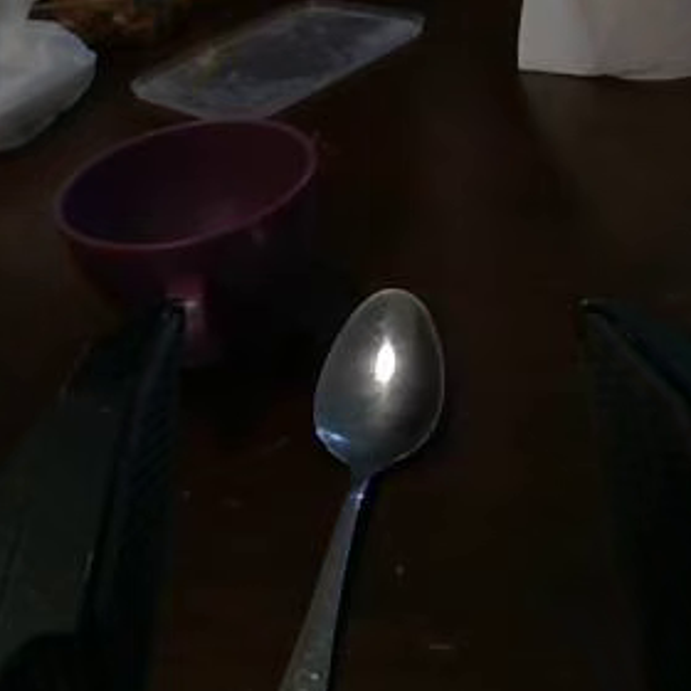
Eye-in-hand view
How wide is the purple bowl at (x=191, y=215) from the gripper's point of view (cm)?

About 7.8 centimetres, judging by the image.

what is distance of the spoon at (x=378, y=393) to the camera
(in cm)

About 30.2 centimetres.

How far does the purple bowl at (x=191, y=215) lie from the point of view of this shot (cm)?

I'd say 39.9 centimetres.

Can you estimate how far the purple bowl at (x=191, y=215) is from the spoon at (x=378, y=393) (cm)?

12.7 centimetres

